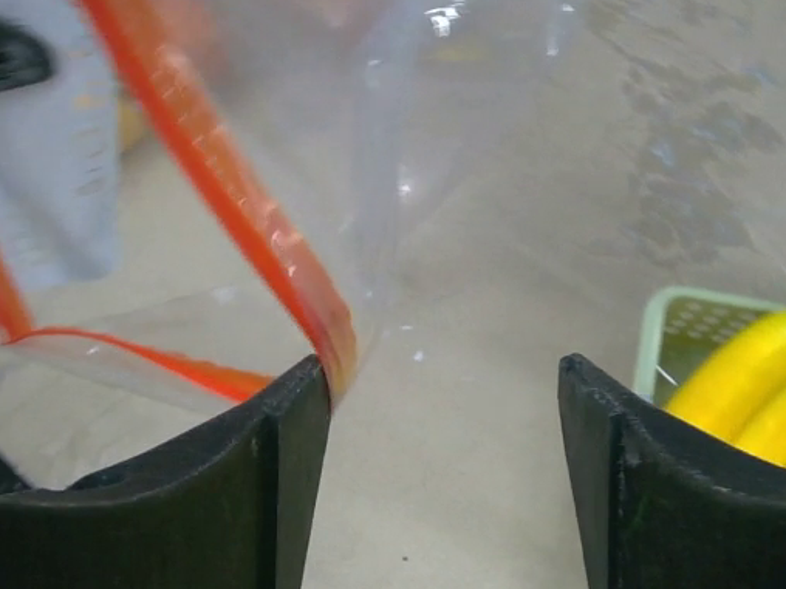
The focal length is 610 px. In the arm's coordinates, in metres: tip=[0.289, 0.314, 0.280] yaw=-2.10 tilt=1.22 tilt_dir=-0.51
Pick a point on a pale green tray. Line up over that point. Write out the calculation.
Pale green tray: pixel (684, 319)
Spot straight below the gripper: (477, 457)
Error right in the image ≈ 0.127 m
Error up in the image ≈ 0.074 m
Image right, in the arm's axes = (cos(yaw), sin(yaw)) = (cos(-2.10), sin(-2.10)) = (-0.505, -0.863)
Image up, in the arm's axes = (-sin(yaw), cos(yaw)) = (0.863, -0.505)
Move = error right × image right + error up × image up = 0.127 × (-0.505, -0.863) + 0.074 × (0.863, -0.505) = (0.000, -0.147) m
Goal = tip + move = (0.289, 0.314) + (0.000, -0.147) = (0.289, 0.167) m
Length of the move = √(0.000² + (-0.147)²) = 0.147 m
Lined up before the move (within 0.02 m)? 0.147 ≥ 0.02, so no
